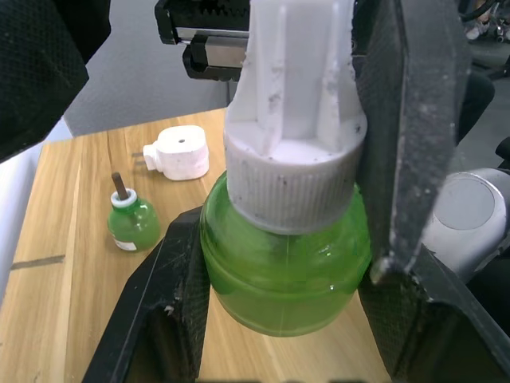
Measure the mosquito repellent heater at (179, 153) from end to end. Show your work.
Actual size ≈ 7.4 cm
Endpoints: (145, 160), (207, 148)
Size in the image = √((207 − 145)² + (160 − 148)²) = 63 px
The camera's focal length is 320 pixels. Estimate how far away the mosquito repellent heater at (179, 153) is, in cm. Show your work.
Depth = focal length × actual size ÷ size in the image = 320 × 7.4 ÷ 63 = 37.6 cm
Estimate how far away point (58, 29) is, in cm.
6.7
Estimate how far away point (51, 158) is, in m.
0.43
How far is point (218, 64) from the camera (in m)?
0.11
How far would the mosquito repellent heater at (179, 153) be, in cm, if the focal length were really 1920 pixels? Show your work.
Depth = focal length × actual size ÷ size in the image = 1920 × 7.4 ÷ 63 = 225.5 cm
